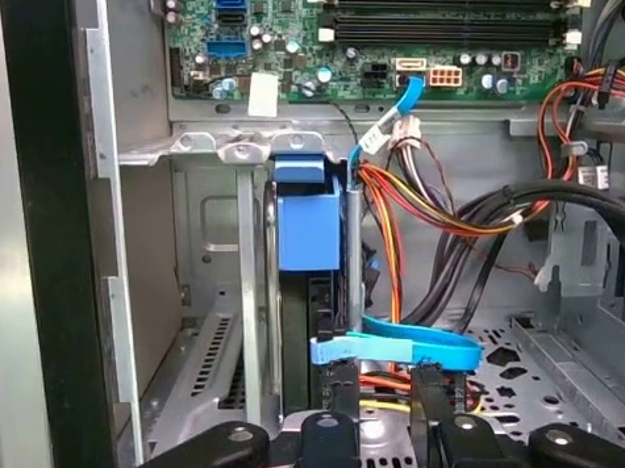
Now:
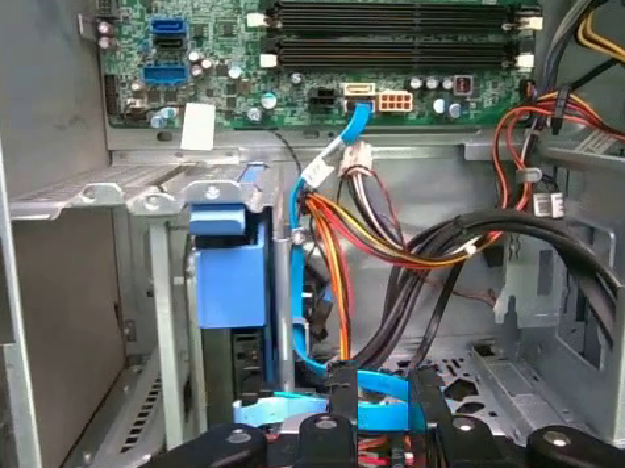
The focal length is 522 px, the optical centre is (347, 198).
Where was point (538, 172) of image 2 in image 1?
[584, 146]
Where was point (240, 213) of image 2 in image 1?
[320, 163]
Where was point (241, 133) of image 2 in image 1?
[296, 106]
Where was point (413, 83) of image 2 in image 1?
[463, 59]
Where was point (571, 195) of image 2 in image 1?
[615, 168]
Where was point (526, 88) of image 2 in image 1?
[573, 65]
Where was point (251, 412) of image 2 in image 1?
[326, 348]
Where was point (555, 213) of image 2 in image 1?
[601, 185]
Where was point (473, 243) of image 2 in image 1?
[519, 213]
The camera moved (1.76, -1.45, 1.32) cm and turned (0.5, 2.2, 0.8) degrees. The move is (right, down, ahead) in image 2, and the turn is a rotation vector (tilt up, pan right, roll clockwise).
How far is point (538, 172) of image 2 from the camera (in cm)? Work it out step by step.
Match in image 1: (584, 146)
Lens distortion: small
Corrected for the turn = (584, 146) rotated by (-0.5, -2.2, -0.8) degrees = (559, 148)
Shift in y = 148 - 172 = -24 px
Pixels from centre = 148 - 198 = -50 px
Depth = (focal length * move down - pixels from centre * move ahead) / shift = (522 * (-1.45) - (-50) * 1.32) / (-24) = (-756.9 - (-66)) / (-24) = -690.9 / (-24) = 28.8 cm
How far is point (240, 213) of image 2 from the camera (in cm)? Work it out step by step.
Match in image 1: (320, 163)
Lens distortion: small
Corrected for the turn = (320, 163) rotated by (-0.5, -2.2, -0.8) degrees = (299, 168)
Shift in x = 299 - 240 = 59 px
Pixels from centre = 299 - 347 = -48 px
Depth = (focal length * move right - pixels from centre * move ahead) / shift = (522 * 1.76 - (-48) * 1.32) / 59 = (918.72 - (-63.36)) / 59 = 982.08 / 59 = 16.6 cm
